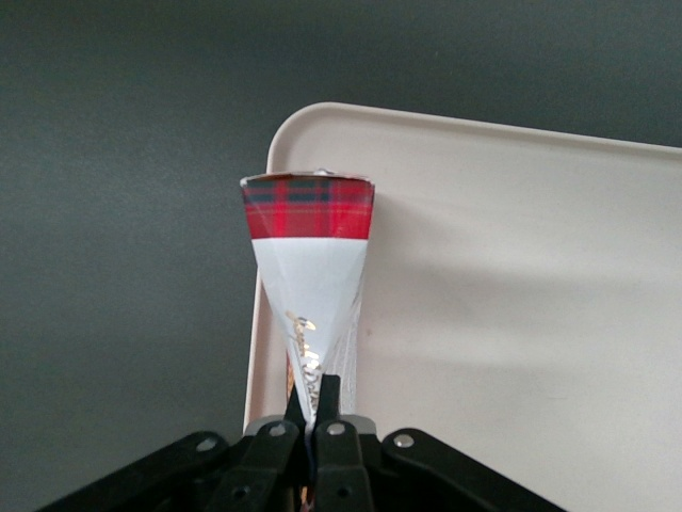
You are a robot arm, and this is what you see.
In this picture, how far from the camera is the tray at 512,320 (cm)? That's 25.4 centimeters.
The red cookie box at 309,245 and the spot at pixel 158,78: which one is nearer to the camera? The red cookie box at 309,245.
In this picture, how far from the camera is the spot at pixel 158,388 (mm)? Around 251 millimeters.
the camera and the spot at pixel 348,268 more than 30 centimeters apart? No
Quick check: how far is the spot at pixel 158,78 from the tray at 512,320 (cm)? Best guess: 25.1 centimeters.
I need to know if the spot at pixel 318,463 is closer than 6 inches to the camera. Yes
